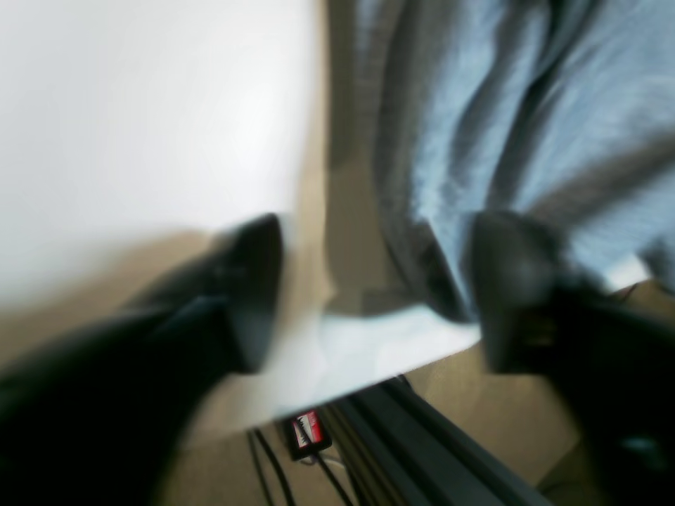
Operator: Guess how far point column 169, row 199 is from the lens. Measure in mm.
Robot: around 145 millimeters
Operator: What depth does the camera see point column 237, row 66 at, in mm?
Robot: around 145 millimeters
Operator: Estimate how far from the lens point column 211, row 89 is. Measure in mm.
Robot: around 144 millimeters
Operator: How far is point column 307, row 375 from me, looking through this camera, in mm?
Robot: around 174 millimeters
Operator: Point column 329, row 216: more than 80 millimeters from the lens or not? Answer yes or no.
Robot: yes
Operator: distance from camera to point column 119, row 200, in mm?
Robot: around 141 millimeters
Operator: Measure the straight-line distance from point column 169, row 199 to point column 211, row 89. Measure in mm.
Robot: around 42 millimeters
